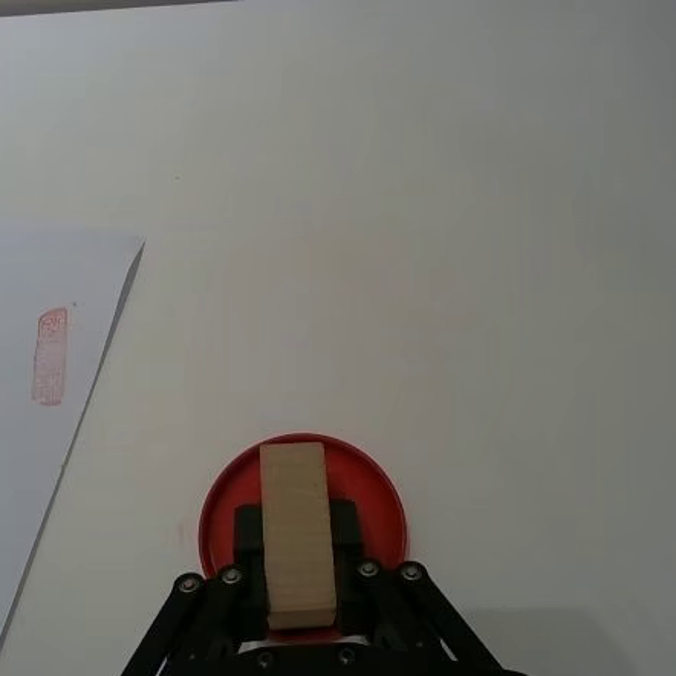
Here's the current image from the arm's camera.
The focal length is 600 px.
> Before I go further, how long is the stamp (cm)? Return JSON.
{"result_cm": 4.7}
> With the gripper opened to 3 centimeters, will the stamp fit between the fingers? Return JSON.
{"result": true}
